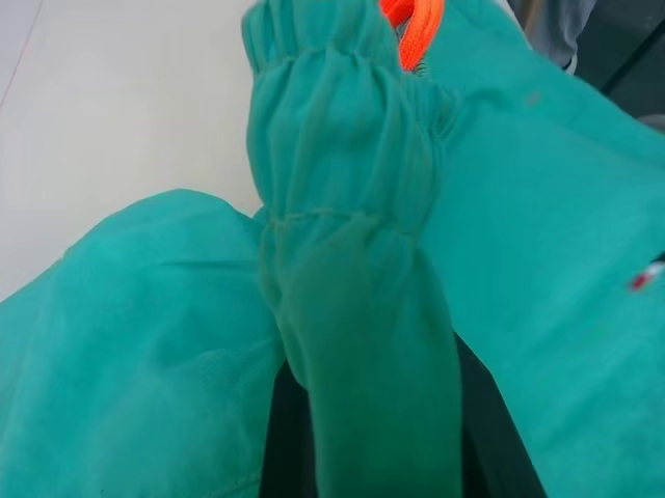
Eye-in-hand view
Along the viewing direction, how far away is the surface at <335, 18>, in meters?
0.08 m

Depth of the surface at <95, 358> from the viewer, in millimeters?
103 mm

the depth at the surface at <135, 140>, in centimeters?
26 cm

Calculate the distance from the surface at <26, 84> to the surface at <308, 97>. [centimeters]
33 cm

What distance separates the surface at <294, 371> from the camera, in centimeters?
6 cm

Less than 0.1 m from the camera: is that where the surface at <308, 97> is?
yes

